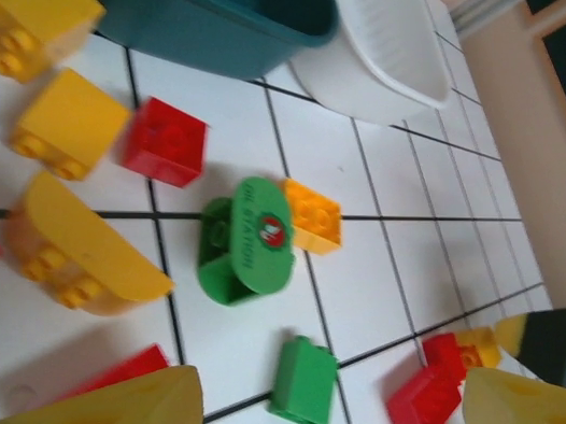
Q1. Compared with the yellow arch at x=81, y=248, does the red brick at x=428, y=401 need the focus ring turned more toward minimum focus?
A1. no

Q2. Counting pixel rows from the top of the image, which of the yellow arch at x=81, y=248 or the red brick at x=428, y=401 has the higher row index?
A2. the red brick

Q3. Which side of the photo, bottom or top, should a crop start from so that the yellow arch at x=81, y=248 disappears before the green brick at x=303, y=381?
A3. top

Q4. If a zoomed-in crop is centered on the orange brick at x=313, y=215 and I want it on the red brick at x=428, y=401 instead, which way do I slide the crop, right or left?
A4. right

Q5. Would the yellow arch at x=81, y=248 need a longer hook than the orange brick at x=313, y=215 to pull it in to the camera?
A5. no

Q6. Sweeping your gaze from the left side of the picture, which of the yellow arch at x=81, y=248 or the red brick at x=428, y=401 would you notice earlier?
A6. the yellow arch

